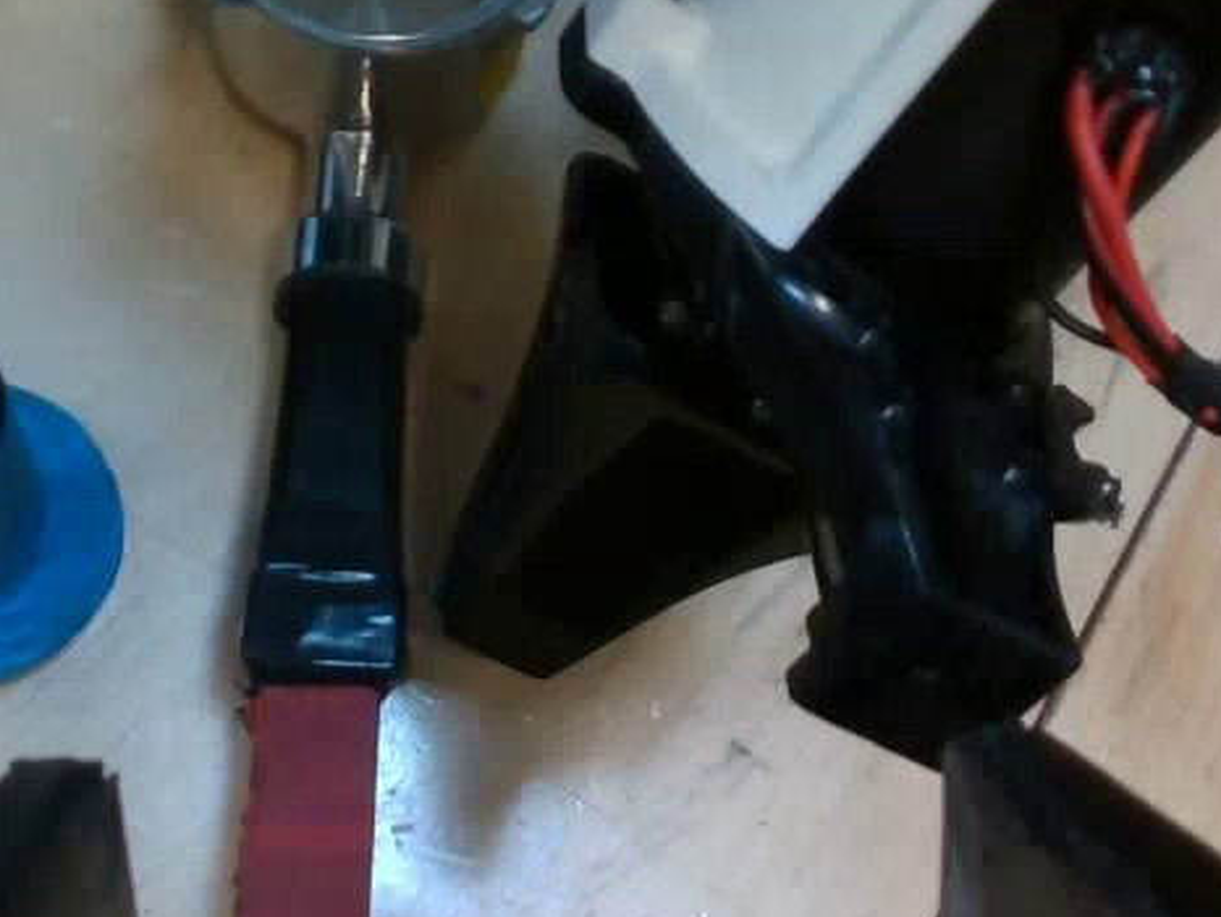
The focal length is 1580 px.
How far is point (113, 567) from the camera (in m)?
0.263
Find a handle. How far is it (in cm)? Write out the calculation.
Location: (326, 601)
Opposite edges: (323, 682), (339, 269)
Size in pixels = √((339 − 323)² + (682 − 269)²) = 413 px
Actual size ≈ 7.1 cm
Distance = focal length × actual size / size in pixels = 1580 × 7.1 / 413 = 27.2 cm
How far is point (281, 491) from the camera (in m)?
0.256
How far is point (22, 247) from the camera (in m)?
0.285
